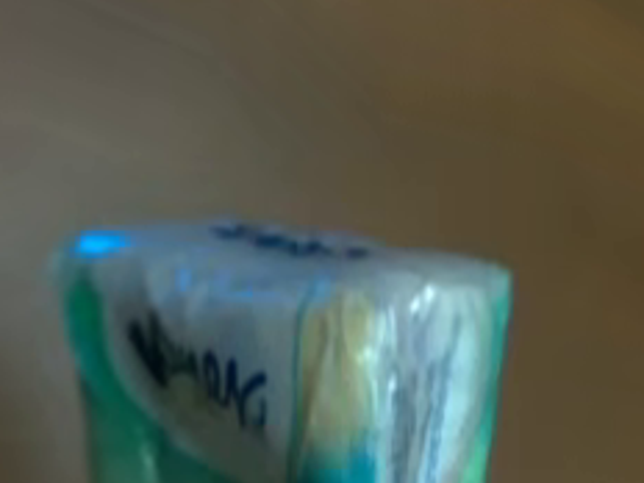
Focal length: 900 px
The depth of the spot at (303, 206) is 13.1 inches.
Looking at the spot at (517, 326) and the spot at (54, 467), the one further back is the spot at (517, 326).
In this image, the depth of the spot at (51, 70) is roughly 12.1 inches.
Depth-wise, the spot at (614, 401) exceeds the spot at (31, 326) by 3.3 inches.
